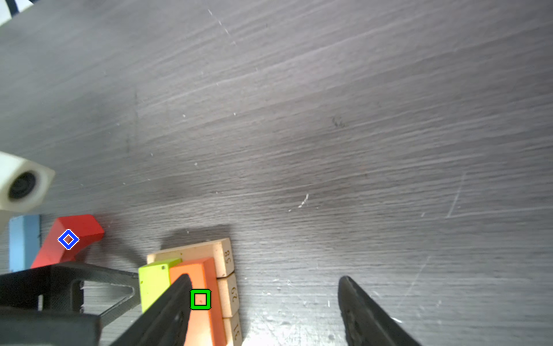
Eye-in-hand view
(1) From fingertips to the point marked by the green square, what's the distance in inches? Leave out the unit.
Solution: 1.2
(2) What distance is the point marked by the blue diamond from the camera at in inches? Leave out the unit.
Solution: 7.2
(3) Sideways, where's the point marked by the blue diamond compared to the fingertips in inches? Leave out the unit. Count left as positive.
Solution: +7.2
